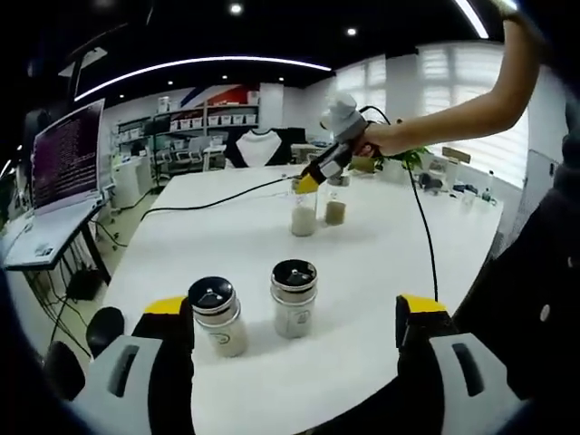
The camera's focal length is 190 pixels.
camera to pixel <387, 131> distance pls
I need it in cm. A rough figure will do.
27
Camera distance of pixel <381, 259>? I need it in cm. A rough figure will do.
34
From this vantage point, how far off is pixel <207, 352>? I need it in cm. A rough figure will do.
16
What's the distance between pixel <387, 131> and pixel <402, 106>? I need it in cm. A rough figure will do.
290
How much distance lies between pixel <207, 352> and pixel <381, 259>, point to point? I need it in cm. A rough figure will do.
33
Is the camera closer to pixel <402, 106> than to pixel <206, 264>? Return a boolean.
False
